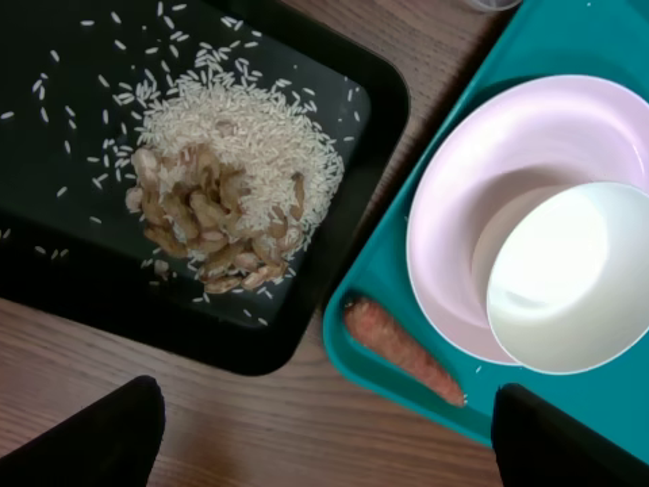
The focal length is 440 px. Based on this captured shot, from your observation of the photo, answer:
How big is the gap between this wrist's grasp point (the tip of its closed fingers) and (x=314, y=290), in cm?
16.7

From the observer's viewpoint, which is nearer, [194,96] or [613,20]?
[194,96]

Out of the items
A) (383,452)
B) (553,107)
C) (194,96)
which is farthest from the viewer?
(383,452)

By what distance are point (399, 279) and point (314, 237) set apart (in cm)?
6.4

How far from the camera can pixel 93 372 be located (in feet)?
0.922

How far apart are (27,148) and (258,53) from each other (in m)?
0.134

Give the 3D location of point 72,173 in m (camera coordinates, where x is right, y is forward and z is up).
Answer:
(-0.139, 0.243, 0.038)

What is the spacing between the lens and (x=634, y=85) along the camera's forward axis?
10.72 inches

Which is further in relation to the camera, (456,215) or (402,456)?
(402,456)

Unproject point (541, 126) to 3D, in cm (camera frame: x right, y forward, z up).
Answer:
(13.2, 26.4, 7.1)

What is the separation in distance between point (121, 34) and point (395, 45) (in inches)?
5.77

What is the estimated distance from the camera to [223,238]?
0.822ft

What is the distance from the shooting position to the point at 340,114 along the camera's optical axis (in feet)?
0.827

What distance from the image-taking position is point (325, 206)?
0.266 meters

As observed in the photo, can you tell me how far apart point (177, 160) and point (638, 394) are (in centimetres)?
38.7

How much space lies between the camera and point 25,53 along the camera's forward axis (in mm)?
223

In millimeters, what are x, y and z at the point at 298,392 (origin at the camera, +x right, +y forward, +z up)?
(-18, 306, -104)

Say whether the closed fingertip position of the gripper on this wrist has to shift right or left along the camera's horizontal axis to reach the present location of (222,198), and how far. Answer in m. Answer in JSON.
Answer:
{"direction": "left", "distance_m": 0.054}

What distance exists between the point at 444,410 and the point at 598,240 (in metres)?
0.158

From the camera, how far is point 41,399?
0.282m

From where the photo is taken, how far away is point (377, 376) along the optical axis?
302mm

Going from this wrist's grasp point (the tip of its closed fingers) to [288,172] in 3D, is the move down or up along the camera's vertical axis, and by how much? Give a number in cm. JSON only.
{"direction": "up", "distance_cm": 7.4}

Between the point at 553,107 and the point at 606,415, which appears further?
the point at 606,415

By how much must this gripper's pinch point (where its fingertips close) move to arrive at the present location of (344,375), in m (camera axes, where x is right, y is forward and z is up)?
(0.013, 0.196, -0.053)

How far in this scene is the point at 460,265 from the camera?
11.25 inches

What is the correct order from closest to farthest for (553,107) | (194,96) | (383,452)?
1. (194,96)
2. (553,107)
3. (383,452)

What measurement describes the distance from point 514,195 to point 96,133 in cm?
24.8
